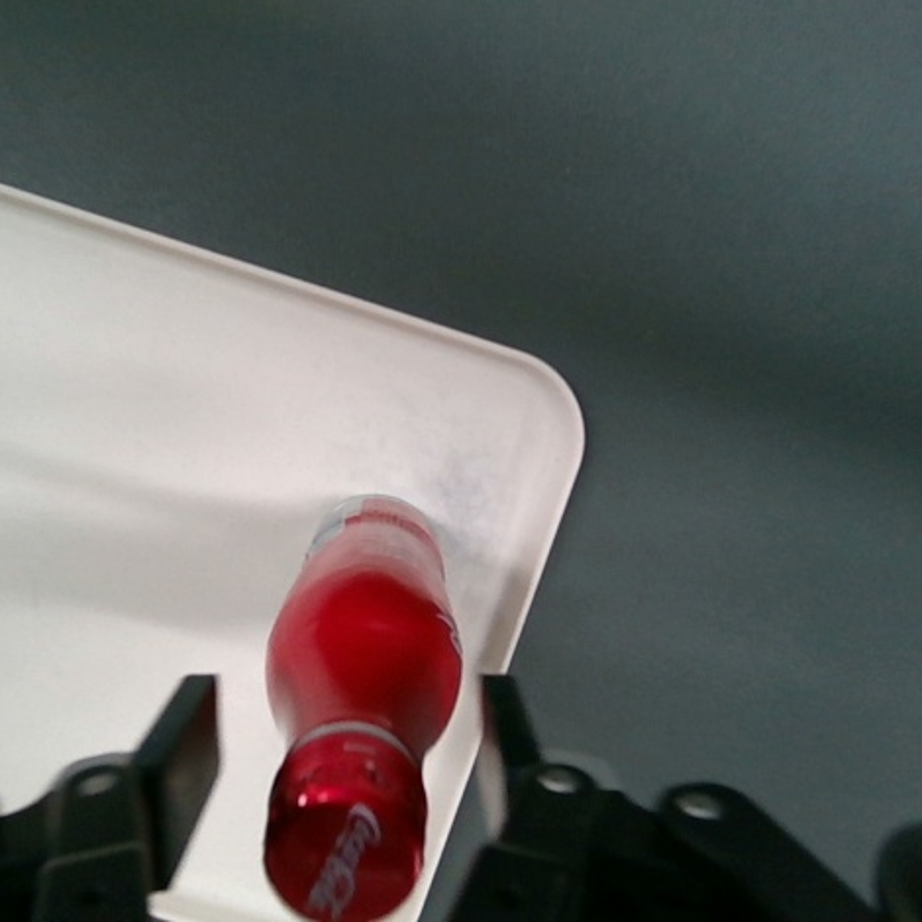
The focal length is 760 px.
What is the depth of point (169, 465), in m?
0.30
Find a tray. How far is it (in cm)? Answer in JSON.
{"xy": [55, 436], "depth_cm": 29.7}
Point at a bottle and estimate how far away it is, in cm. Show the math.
Location: (365, 662)
Endpoints: (273, 708), (451, 710)
Apparent size = sqrt((451 - 273)^2 + (710 - 708)^2) = 178 px
Actual size: about 4.2 cm
Depth = focal length * actual size / apparent size = 760 * 4.2 / 178 = 17.9 cm
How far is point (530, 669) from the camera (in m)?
0.31
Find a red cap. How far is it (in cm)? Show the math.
Location: (344, 842)
Endpoints: (269, 816), (421, 831)
Apparent size = sqrt((421 - 269)^2 + (831 - 816)^2) = 153 px
Actual size: about 2.5 cm
Depth = focal length * actual size / apparent size = 760 * 2.5 / 153 = 12.4 cm
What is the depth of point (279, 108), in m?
0.28
